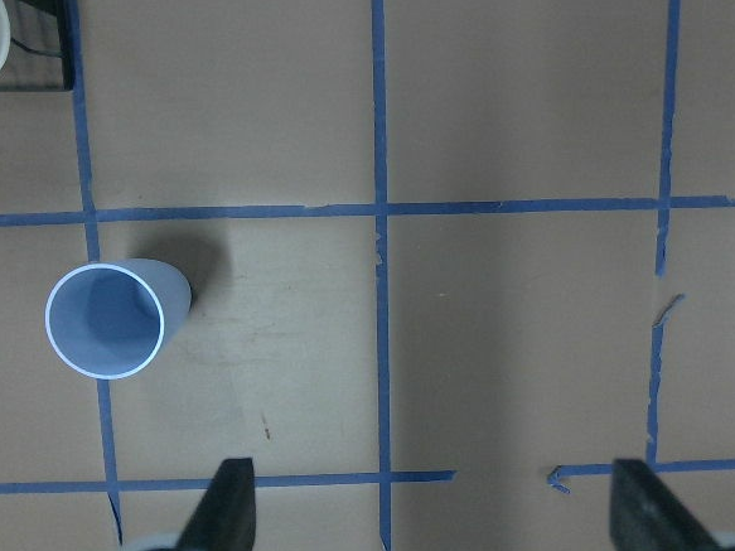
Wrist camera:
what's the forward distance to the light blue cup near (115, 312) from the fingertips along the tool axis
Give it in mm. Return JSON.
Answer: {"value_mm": 312}
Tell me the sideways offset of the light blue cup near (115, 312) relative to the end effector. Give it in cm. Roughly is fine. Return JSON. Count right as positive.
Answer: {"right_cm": -23}
